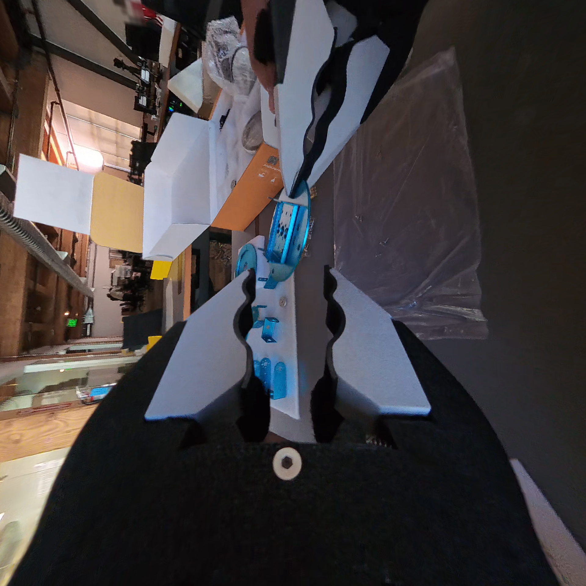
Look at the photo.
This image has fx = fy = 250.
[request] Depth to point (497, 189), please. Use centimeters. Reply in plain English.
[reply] The camera sees point (497, 189) at a depth of 20.9 centimeters.
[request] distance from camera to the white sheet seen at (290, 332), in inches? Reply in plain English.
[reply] The estimated depth of the white sheet seen at (290, 332) from the camera is 17.5 inches.
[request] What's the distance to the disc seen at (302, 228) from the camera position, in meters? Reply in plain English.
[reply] Along the camera's viewing axis, the disc seen at (302, 228) is 0.163 meters out.
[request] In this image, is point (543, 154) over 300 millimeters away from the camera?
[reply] No.
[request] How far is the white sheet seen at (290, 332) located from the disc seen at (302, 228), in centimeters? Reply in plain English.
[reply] The distance separating the white sheet seen at (290, 332) and the disc seen at (302, 228) is roughly 30.5 centimeters.
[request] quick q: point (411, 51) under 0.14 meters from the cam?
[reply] No.
